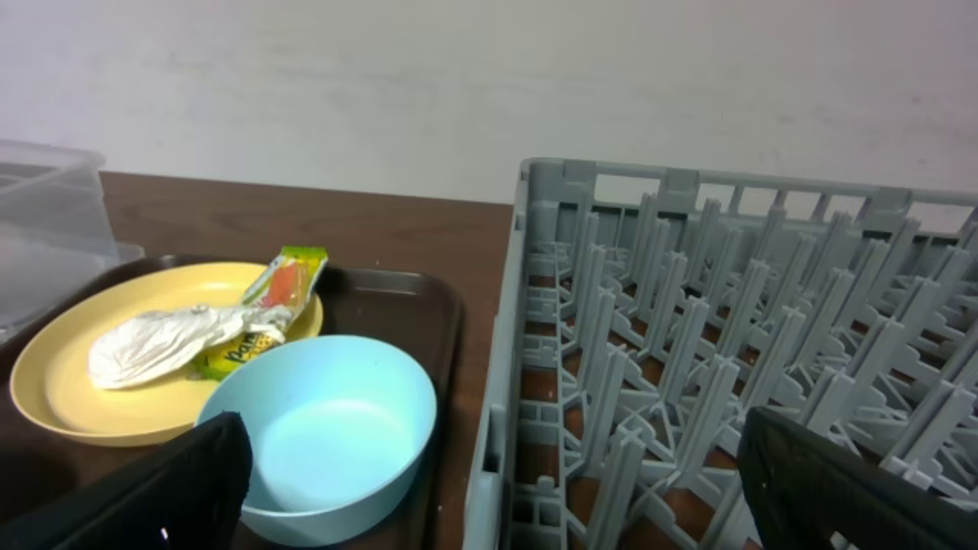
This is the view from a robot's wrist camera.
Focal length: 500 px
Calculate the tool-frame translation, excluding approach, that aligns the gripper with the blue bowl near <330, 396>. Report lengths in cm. You'd move 9.4 cm left and 12.1 cm down.
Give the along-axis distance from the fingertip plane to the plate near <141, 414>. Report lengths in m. 0.161 m along the approach axis.
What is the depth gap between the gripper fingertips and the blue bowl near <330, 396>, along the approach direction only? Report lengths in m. About 0.168 m along the axis.
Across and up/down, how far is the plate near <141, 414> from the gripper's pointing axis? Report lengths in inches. Shift 8.2 in left and 5.1 in down.
